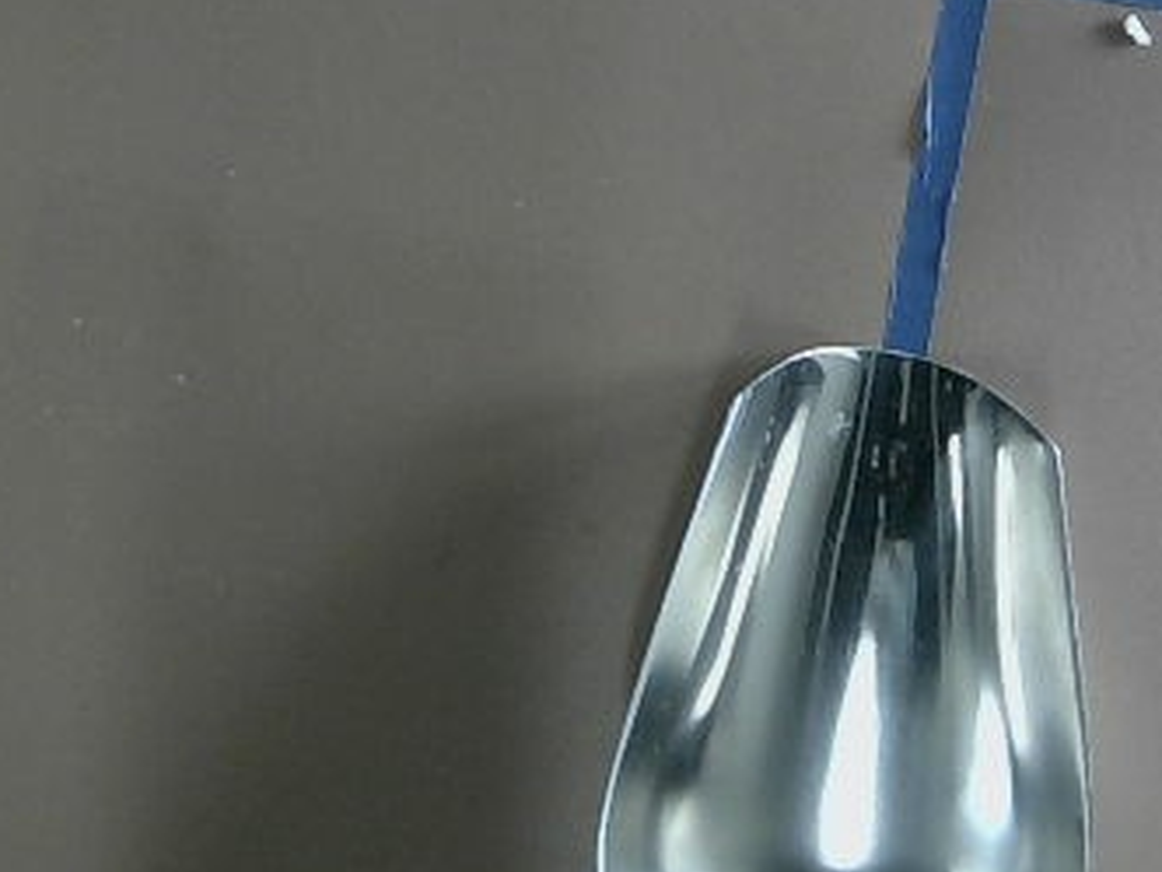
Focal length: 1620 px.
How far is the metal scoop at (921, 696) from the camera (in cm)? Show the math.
Physical size ≈ 9.5 cm
Opposite edges: (635, 696), (1079, 696)
Size in the image = 1079 - 635 = 444 px
Depth = focal length · physical size / size in the image = 1620 · 9.5 / 444 = 34.7 cm
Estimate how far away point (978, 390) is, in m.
0.35
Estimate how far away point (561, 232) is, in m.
0.36
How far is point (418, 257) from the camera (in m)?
0.36
